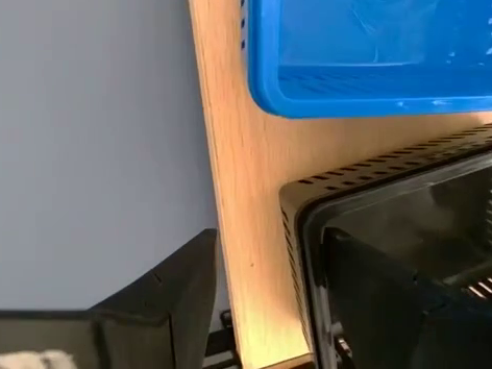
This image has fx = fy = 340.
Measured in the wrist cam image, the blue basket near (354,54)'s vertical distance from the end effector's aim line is 5.6 cm up.
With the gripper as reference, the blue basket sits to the right.
